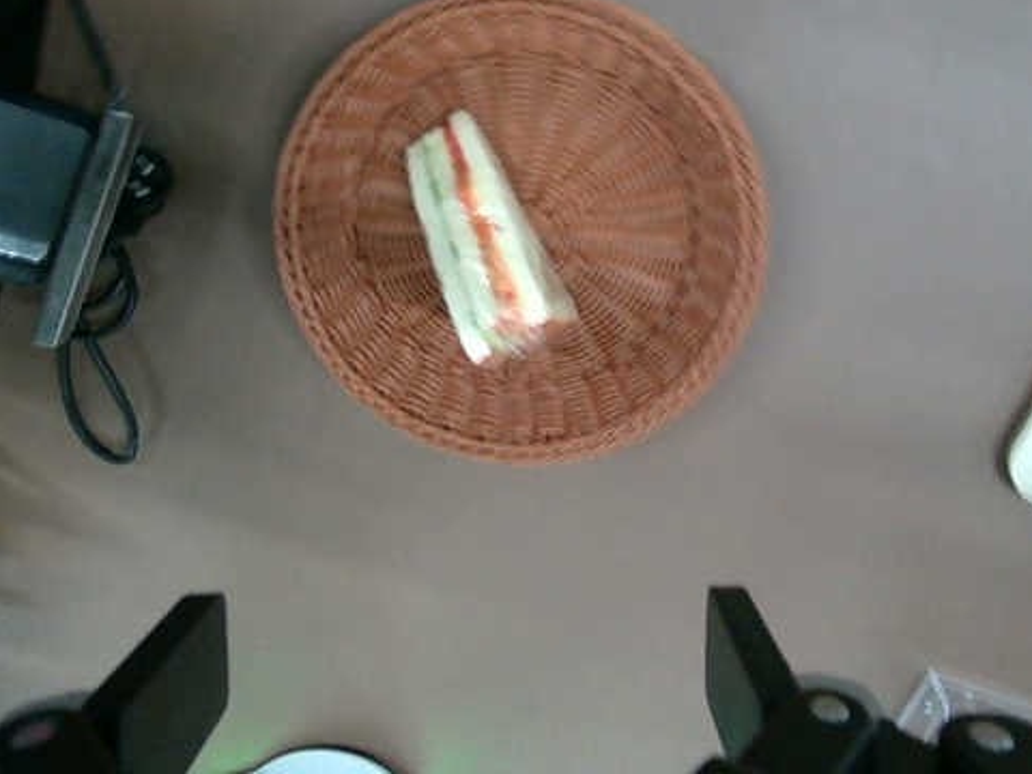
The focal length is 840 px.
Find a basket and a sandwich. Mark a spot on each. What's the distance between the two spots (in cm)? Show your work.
Basket: at (646, 280), depth ≈ 54.1 cm
Sandwich: at (489, 239), depth ≈ 45.4 cm
Difference across the image ≈ 9.4 cm
Depth difference = 54.1 - 45.4 = 8.7 cm
Total distance = √(difference across the image² + depth difference²) = √(9.4² + 8.7²) = 12.8 cm
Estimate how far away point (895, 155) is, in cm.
53.4
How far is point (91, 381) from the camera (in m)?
0.579
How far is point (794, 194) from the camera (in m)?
0.541
